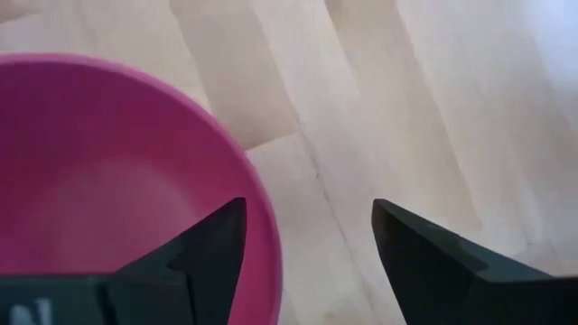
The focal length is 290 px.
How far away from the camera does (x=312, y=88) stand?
0.612 ft

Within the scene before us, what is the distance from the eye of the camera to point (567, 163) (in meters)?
0.212

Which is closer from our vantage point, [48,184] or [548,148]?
[48,184]

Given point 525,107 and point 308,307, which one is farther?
point 525,107

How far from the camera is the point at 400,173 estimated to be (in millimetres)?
194

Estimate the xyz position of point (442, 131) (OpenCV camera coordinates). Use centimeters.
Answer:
(10.6, -2.2, 19.9)

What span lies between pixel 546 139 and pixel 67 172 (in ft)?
1.030

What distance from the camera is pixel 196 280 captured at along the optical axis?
5.8cm

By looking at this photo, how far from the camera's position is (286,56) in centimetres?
18.5

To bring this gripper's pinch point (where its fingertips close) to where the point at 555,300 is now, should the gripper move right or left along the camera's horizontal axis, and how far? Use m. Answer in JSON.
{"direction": "right", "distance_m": 0.031}

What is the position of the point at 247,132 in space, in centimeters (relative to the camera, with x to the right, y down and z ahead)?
(-2.5, -1.9, 18.0)

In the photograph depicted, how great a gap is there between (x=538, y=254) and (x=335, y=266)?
0.495 feet

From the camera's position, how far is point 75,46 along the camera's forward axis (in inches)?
6.58

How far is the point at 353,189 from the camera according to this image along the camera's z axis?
0.618 ft

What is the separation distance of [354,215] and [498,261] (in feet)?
0.416

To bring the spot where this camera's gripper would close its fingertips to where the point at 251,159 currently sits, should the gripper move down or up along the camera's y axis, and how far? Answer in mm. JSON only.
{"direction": "up", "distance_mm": 21}

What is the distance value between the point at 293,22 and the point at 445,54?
0.108 metres

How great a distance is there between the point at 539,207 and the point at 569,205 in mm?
25

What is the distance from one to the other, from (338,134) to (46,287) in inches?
6.65

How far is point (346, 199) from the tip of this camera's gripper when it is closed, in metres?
0.083

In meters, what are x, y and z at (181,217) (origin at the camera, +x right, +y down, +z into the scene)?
(-0.062, 0.032, 0.170)

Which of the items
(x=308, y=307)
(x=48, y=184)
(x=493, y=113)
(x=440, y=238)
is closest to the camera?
(x=440, y=238)

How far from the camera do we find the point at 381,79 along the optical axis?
19.3 centimetres

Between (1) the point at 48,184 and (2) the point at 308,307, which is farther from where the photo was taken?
(2) the point at 308,307

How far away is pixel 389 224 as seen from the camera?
0.323 ft

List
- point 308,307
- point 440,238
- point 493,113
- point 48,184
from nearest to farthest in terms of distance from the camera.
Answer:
1. point 440,238
2. point 48,184
3. point 308,307
4. point 493,113

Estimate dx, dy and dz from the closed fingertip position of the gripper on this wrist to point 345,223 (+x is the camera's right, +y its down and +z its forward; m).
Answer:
(0.027, 0.020, 0.078)
